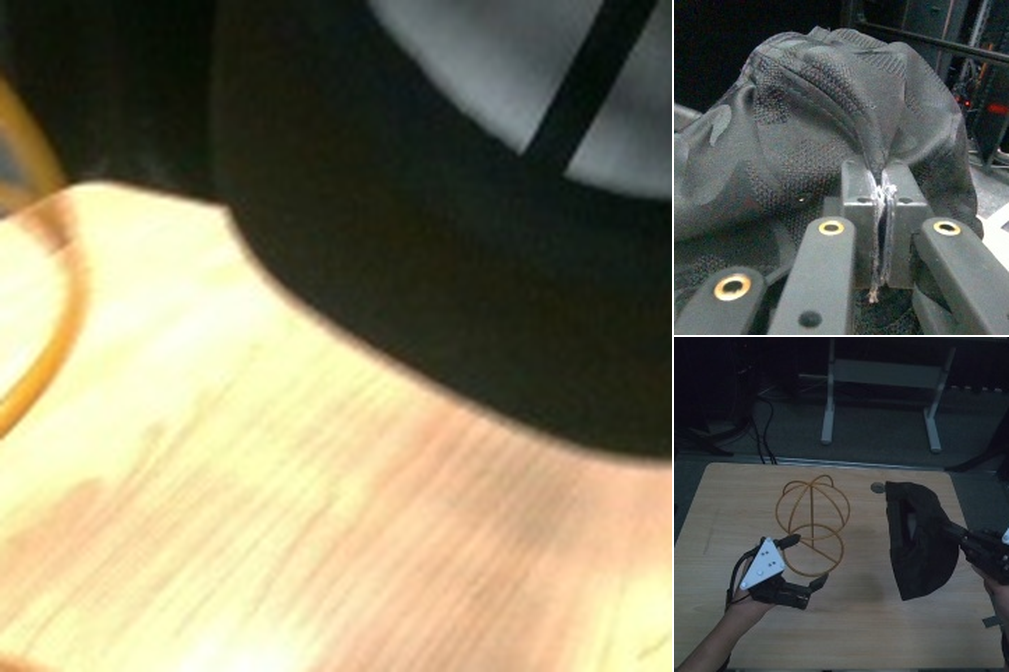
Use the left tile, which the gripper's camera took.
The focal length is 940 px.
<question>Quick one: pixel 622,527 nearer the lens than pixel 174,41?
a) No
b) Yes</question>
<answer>b</answer>
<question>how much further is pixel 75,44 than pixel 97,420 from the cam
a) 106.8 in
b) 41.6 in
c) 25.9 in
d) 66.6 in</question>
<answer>b</answer>
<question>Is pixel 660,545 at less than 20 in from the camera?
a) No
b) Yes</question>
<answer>b</answer>
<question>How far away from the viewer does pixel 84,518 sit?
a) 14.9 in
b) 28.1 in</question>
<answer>a</answer>
